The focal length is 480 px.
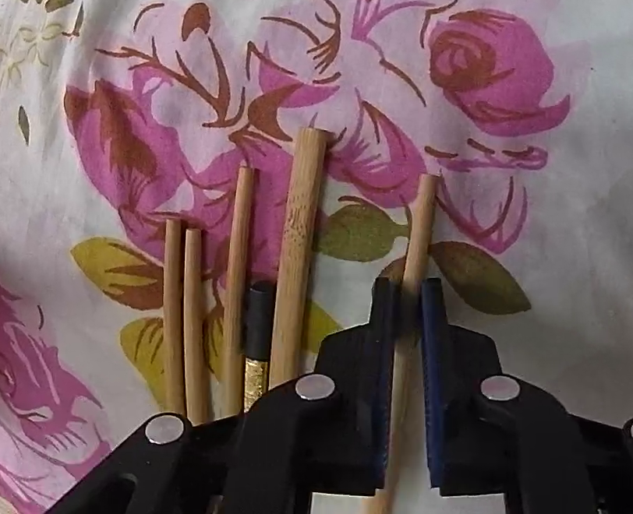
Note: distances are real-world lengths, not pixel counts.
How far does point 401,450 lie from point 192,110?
0.382 feet

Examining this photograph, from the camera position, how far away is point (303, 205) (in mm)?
124

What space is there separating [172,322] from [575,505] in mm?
116

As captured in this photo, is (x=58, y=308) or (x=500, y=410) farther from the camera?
(x=58, y=308)

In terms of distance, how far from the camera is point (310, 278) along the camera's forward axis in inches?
5.18

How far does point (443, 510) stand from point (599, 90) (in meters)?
0.138

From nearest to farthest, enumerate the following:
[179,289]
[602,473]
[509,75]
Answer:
[602,473] < [509,75] < [179,289]

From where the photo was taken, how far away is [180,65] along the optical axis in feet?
0.414

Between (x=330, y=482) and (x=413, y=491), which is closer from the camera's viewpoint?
(x=330, y=482)

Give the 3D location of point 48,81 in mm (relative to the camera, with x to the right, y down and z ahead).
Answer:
(-93, -53, 136)

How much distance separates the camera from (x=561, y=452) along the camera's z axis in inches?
2.42

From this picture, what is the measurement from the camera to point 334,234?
0.420 ft

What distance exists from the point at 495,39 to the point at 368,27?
34 millimetres

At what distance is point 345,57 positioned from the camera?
4.64 inches

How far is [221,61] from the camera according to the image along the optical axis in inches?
4.90

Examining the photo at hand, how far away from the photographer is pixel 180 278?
0.450 ft

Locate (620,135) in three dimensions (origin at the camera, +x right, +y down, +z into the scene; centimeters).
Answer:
(8.1, -3.1, 10.8)

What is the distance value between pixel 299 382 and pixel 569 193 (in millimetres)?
85

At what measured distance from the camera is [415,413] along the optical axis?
0.135 m

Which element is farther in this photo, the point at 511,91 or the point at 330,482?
the point at 511,91

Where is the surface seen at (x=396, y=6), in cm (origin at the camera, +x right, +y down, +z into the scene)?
(1.9, -6.6, 11.3)

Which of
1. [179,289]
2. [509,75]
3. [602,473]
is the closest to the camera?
[602,473]
